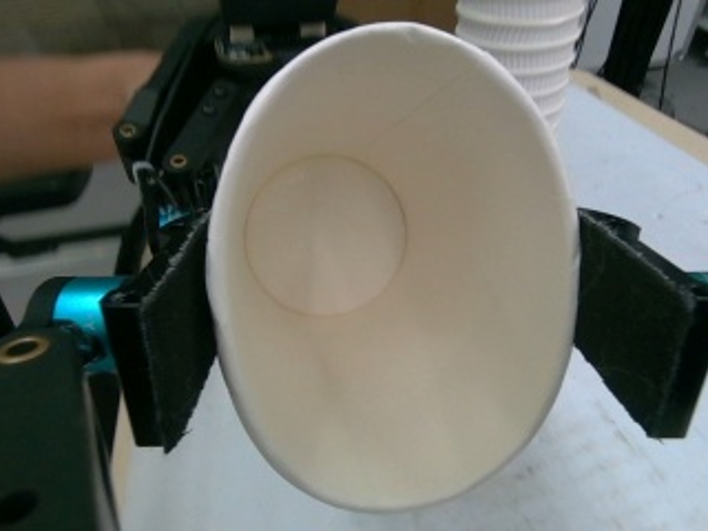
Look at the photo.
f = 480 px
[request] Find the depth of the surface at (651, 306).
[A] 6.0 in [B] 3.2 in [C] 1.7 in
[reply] [B]
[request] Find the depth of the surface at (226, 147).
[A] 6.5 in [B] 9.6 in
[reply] [A]
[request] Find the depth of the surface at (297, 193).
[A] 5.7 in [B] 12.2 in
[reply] [A]
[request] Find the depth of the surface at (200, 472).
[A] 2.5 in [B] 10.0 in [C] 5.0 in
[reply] [B]
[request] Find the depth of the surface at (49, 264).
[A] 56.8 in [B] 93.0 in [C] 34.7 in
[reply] [A]
